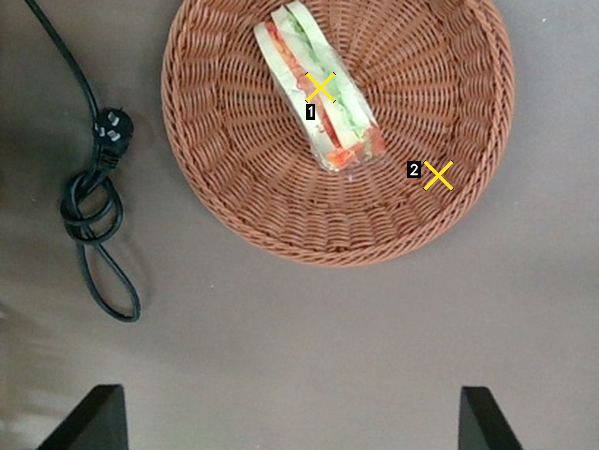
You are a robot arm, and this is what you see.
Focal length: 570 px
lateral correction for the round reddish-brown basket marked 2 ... right
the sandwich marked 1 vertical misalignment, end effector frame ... 10.1 cm up
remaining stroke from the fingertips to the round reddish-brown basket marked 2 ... 36.7 cm
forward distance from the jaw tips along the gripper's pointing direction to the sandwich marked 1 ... 28.1 cm
